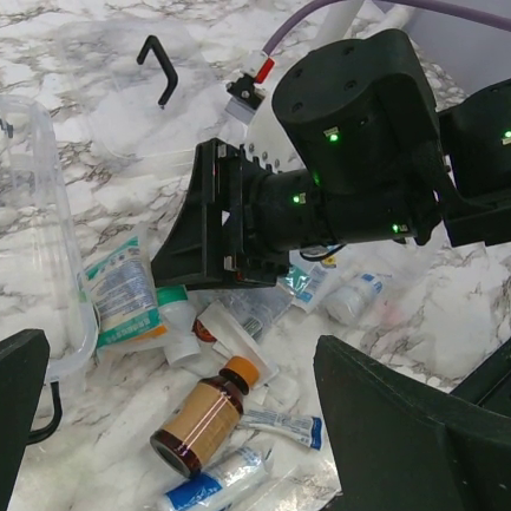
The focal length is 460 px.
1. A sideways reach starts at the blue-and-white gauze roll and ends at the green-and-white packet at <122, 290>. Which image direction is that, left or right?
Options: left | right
left
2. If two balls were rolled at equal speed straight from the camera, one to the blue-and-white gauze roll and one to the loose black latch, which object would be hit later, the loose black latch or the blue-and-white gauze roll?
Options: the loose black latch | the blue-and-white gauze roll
the loose black latch
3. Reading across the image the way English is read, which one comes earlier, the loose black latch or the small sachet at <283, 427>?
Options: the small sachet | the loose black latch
the loose black latch
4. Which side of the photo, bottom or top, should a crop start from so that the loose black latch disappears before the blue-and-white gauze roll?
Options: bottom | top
top
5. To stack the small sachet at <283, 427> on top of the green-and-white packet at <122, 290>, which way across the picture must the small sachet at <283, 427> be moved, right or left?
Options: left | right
left
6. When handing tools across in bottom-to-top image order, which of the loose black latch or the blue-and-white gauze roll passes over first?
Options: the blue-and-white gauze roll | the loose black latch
the blue-and-white gauze roll
